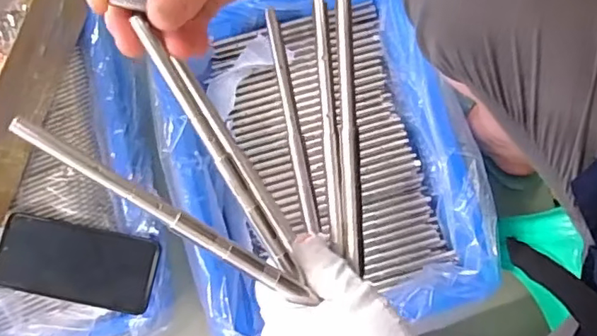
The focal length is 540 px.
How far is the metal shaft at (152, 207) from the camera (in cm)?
22.9
